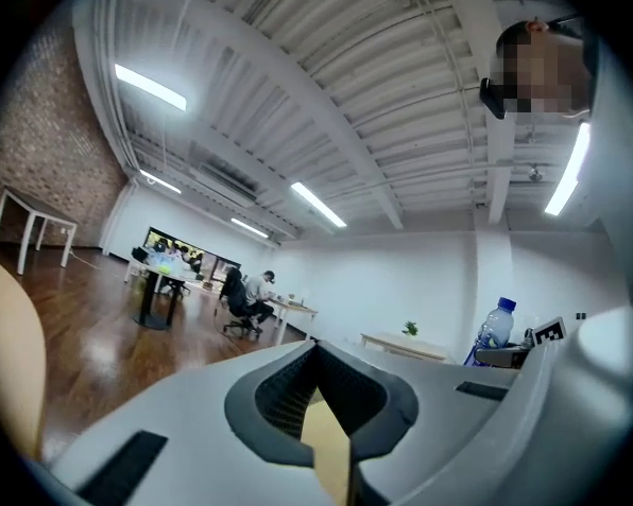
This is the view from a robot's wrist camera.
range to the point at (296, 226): 528.8 centimetres
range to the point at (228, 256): 533.5 centimetres
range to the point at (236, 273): 236.9 centimetres
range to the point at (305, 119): 168.1 centimetres
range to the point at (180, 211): 419.1 centimetres
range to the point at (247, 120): 181.5 centimetres
